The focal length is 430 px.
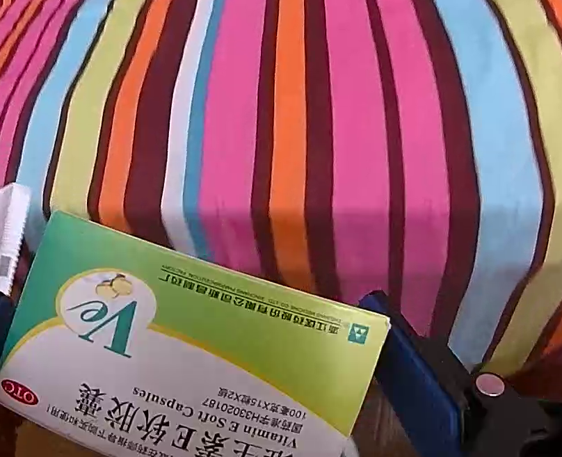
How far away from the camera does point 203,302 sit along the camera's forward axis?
0.318 feet

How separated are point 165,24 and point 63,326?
236 millimetres

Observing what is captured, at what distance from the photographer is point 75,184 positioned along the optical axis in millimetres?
227

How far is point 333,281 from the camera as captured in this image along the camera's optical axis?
0.693ft

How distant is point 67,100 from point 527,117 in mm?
275

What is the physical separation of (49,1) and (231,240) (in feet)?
1.07

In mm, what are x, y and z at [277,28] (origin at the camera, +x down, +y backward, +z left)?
(-116, -231, -2)

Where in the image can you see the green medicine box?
(182, 364)

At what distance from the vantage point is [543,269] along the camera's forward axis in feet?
0.59

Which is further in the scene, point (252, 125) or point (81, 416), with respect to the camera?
point (252, 125)

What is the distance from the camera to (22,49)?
0.991 feet

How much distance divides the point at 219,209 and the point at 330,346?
0.12 m

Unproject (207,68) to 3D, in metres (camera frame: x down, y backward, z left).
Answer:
(-0.092, -0.230, 0.040)

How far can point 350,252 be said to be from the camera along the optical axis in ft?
0.65

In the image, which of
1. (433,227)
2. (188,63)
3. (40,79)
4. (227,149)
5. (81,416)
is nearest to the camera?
(81,416)

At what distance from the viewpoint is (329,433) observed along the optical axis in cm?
9.2

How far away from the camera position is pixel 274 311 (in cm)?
9.8

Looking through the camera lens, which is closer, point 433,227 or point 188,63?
point 433,227
